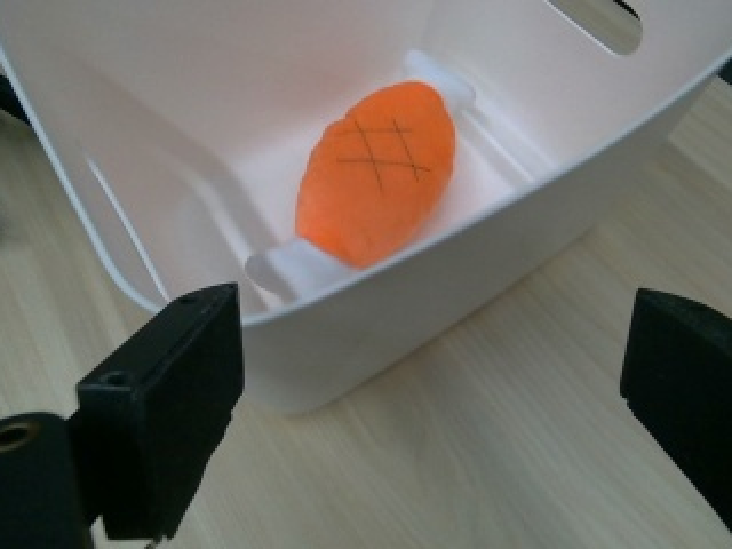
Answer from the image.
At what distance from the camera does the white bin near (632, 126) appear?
15.3cm
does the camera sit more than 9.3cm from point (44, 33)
Yes
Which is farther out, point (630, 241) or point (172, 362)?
Point (630, 241)
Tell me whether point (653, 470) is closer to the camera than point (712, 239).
Yes
